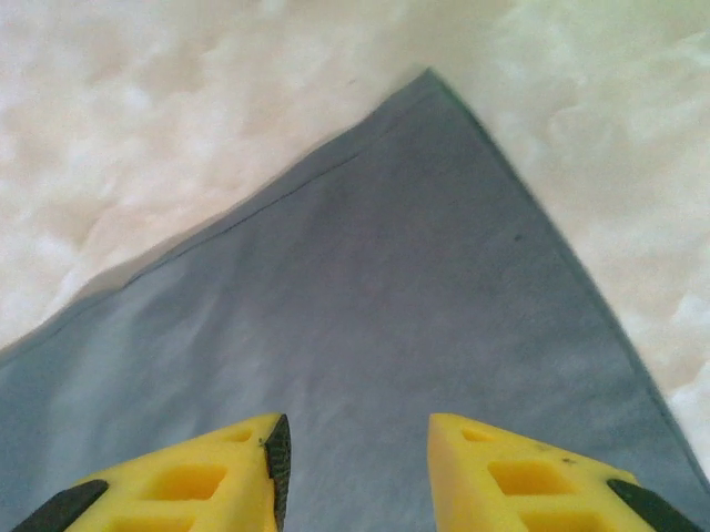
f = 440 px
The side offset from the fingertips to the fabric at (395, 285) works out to 1.6 centimetres right.
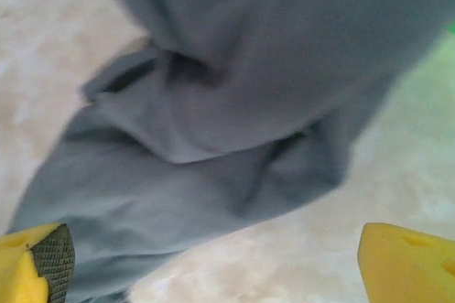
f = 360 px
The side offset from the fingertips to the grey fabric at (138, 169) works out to 4.7 centimetres left.
